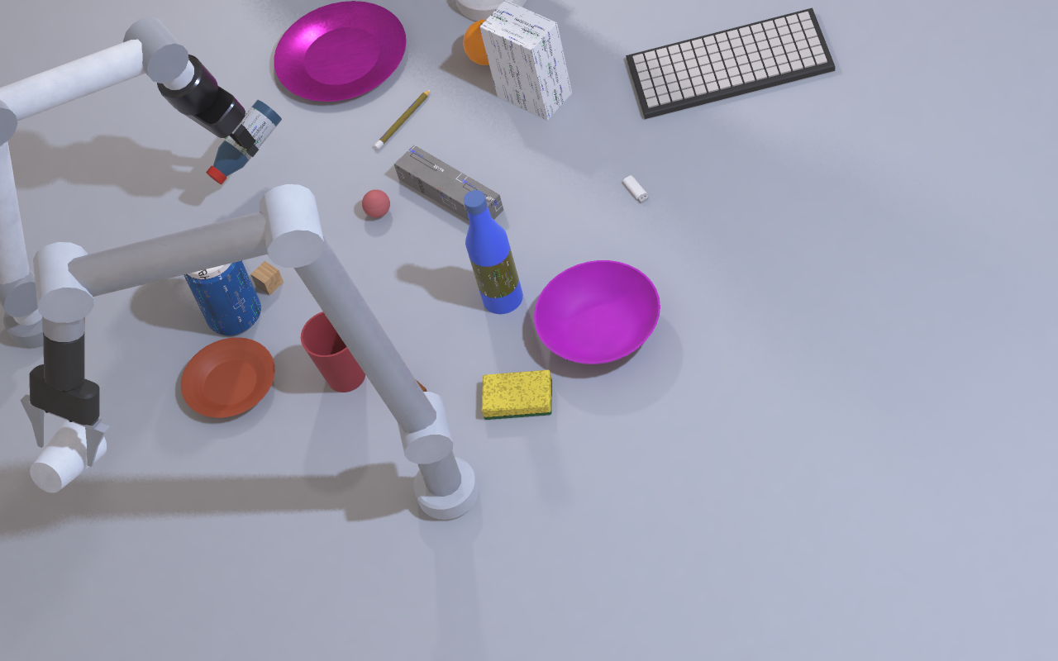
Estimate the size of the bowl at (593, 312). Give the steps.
Physical size ≈ 17.8 cm
Opposite edges: (534, 312), (659, 312)
Apparent size = 659 − 534 = 125 px
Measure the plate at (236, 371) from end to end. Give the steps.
Physical size ≈ 13.9 cm
Opposite edges: (184, 398), (271, 355)
Apparent size = √((271 − 184)² + (398 − 355)²) = 97 px
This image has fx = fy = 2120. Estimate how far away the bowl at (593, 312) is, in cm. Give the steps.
Depth = focal length × physical size ÷ apparent size = 2120 × 17.8 ÷ 125 = 301.9 cm
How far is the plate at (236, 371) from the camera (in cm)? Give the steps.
Depth = focal length × physical size ÷ apparent size = 2120 × 13.9 ÷ 97 = 303.8 cm
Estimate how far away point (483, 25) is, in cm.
320.5
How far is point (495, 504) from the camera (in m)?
2.896
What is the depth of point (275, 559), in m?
2.901
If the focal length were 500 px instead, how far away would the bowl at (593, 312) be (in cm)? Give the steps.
Depth = focal length × physical size ÷ apparent size = 500 × 17.8 ÷ 125 = 71.2 cm
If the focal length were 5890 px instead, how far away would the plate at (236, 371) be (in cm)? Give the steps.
Depth = focal length × physical size ÷ apparent size = 5890 × 13.9 ÷ 97 = 844.0 cm
